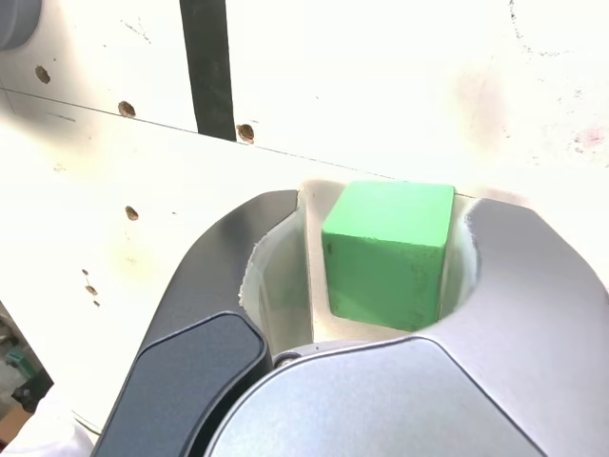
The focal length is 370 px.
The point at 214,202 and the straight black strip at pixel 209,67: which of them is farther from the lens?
point at 214,202
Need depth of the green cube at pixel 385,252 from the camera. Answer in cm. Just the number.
11.2
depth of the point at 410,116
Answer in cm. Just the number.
13.1
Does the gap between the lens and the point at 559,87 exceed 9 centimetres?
Yes
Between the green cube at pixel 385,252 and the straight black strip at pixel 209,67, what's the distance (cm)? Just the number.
10.3
